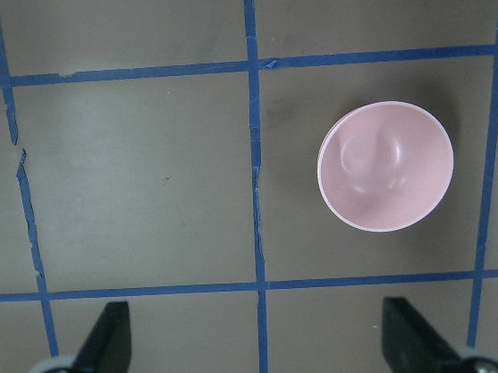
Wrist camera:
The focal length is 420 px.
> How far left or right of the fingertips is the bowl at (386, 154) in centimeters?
Something like 14.8 centimeters right.
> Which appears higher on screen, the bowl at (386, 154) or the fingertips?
In the 2D image, the bowl at (386, 154) appears higher than the fingertips.
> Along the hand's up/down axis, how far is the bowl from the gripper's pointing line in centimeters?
Move 3.7 centimeters up.
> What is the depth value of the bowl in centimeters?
About 41.1 centimeters.
